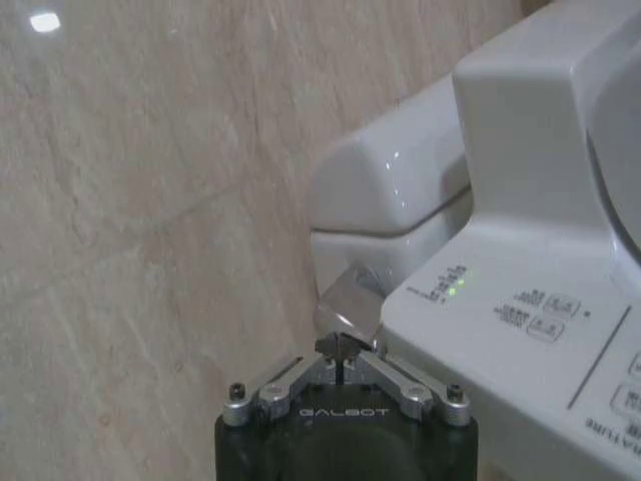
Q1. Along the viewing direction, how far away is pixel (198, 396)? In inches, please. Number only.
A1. 19.8

